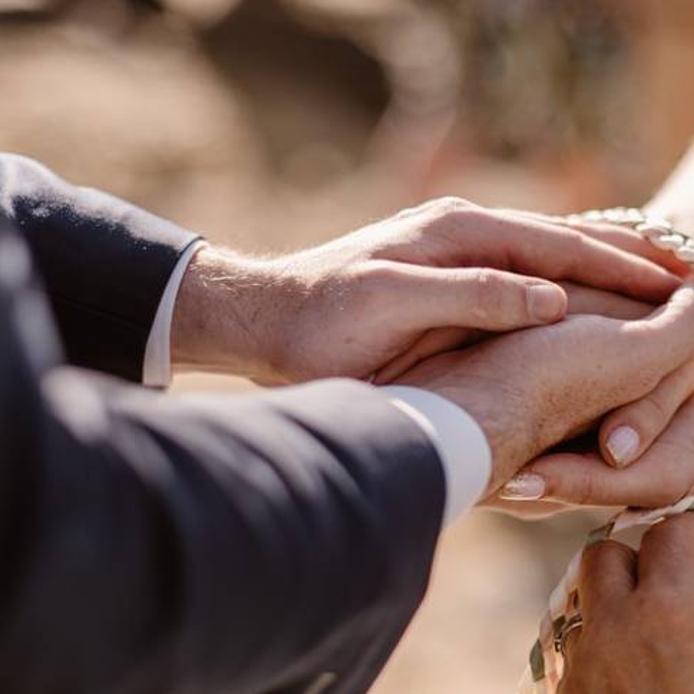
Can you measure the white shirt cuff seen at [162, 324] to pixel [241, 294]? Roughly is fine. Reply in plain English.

~3 cm

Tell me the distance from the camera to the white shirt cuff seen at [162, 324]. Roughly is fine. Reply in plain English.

80 cm or so.

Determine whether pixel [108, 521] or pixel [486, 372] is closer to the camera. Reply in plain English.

Pixel [108, 521] is in front.

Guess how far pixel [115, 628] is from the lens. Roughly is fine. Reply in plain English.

That's 56 cm.

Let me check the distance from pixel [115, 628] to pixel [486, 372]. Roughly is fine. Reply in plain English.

That's roughly 23 cm.

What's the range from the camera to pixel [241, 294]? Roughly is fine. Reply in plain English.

Depth: 80 cm.

